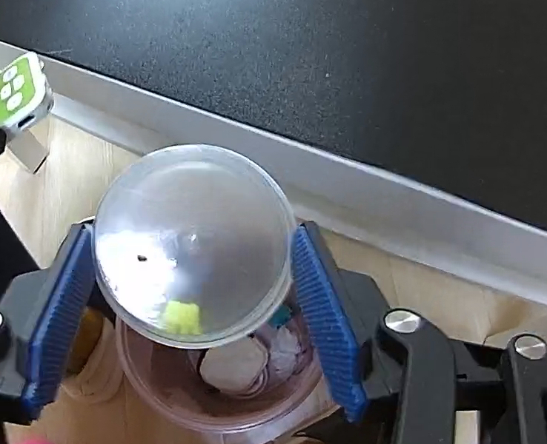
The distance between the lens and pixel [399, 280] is 64.5 cm.
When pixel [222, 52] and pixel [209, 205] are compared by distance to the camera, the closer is pixel [209, 205].
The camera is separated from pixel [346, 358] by 8.2 cm.
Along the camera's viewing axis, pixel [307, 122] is 22.4 cm out.
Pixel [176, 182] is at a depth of 11.4 cm.
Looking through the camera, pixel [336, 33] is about 24.4 cm away.
